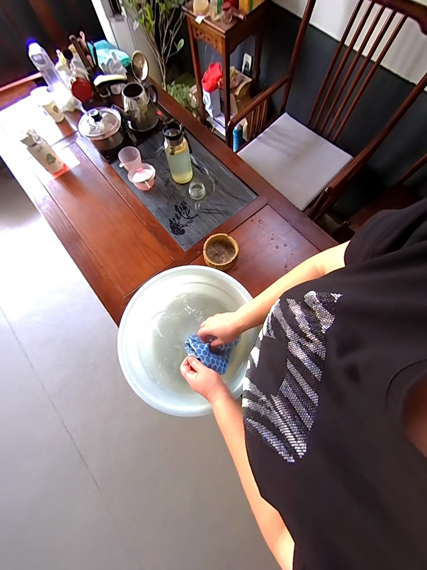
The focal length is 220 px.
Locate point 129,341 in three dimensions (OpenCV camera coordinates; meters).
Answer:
(-0.227, 0.153, 0.593)

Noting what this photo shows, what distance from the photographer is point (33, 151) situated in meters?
0.821

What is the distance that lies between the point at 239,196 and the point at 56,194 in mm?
728

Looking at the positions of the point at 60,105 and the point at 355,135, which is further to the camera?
the point at 355,135

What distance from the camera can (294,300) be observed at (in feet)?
0.971

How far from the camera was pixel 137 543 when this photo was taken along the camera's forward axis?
3.645 ft

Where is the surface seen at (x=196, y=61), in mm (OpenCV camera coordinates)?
(-100, -1285, 1263)

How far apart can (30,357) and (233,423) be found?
1540 millimetres

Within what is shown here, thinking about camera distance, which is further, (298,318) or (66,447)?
(66,447)

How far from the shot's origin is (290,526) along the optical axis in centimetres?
20.8

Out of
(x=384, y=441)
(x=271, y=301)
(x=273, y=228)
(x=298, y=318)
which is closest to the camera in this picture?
(x=384, y=441)

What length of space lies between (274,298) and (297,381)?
9.09 inches

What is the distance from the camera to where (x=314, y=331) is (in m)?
0.255

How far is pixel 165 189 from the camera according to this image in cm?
88.6

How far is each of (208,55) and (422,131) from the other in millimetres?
1234

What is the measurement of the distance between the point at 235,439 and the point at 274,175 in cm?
123.0

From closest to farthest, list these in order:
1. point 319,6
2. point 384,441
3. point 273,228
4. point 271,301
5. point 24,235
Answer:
point 384,441 → point 271,301 → point 273,228 → point 319,6 → point 24,235

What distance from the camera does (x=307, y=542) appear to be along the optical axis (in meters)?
0.188

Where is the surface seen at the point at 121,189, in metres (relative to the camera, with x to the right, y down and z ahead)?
(-0.372, -0.384, 0.881)

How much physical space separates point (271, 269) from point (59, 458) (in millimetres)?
1867

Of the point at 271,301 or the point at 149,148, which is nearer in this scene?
the point at 271,301

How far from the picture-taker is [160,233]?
826mm

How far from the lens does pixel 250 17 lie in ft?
3.409
